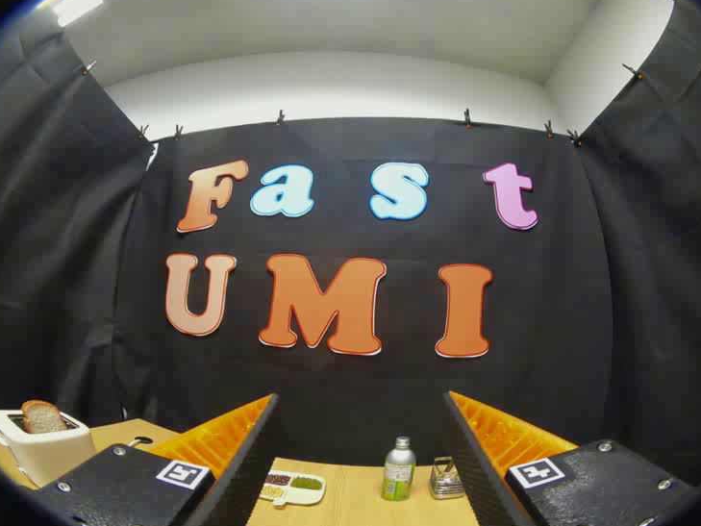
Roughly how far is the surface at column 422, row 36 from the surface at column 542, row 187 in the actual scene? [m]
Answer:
1.816 meters
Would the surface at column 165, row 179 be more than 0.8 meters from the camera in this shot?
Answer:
yes
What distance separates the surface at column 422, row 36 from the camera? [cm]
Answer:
175.0 centimeters
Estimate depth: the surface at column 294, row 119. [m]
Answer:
1.281 meters
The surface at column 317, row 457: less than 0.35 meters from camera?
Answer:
no
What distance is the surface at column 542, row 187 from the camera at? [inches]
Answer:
40.4 inches
